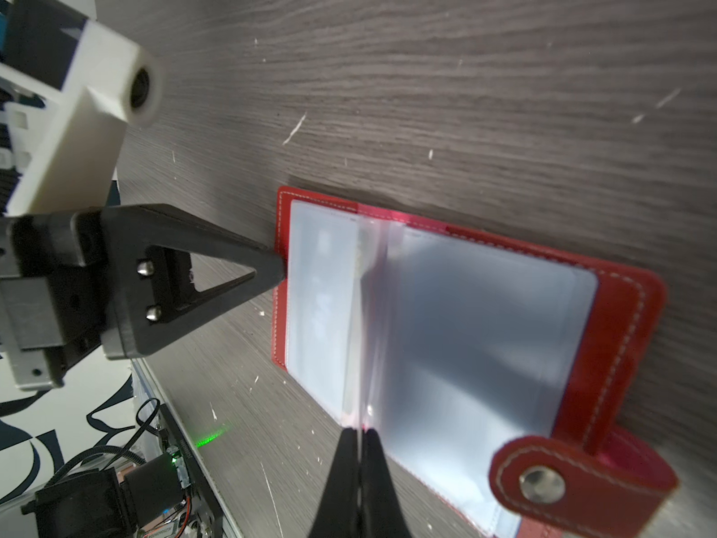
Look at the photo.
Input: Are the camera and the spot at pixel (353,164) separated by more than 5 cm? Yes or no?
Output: Yes.
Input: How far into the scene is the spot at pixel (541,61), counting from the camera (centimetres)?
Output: 8 cm.
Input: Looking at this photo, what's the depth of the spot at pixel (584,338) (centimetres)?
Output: 8 cm.
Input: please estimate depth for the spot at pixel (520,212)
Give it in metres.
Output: 0.09 m.
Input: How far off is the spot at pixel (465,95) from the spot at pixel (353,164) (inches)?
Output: 2 in.
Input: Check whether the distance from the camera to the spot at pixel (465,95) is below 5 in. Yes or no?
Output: Yes.
